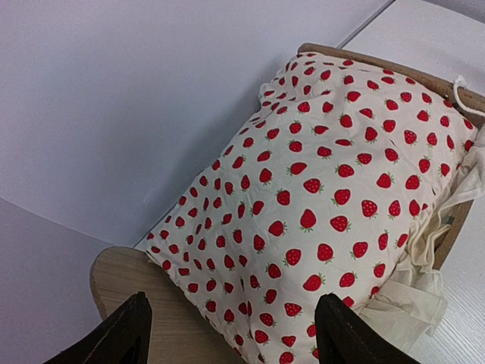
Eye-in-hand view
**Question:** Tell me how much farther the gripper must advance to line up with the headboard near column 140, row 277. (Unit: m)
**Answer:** 0.184

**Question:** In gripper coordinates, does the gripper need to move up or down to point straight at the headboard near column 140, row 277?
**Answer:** down

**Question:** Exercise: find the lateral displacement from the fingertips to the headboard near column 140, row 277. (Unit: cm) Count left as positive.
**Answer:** 13.8

